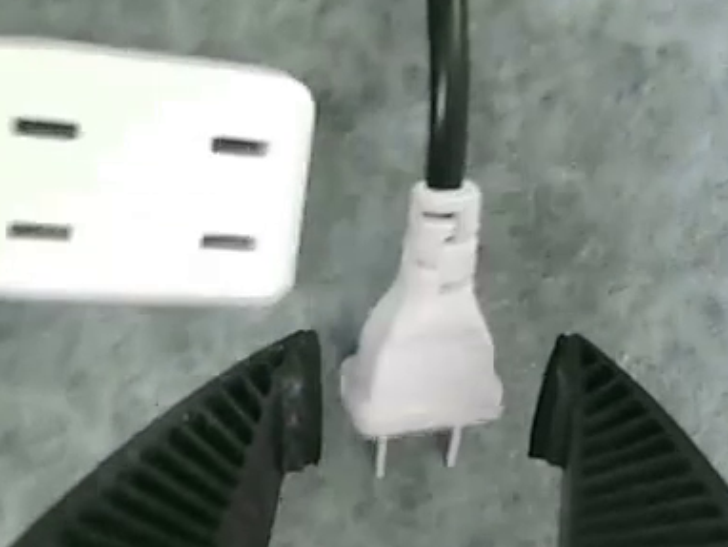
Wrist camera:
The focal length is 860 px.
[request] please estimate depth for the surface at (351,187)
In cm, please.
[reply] 12.9 centimeters.
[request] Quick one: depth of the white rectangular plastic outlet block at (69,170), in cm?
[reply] 9.8 centimeters.
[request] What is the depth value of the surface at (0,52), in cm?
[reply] 9.3 centimeters.
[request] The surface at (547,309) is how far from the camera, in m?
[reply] 0.146 meters.
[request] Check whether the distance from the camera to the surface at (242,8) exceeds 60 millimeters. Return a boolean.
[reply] True
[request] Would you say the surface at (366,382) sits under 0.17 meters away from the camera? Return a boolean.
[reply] True
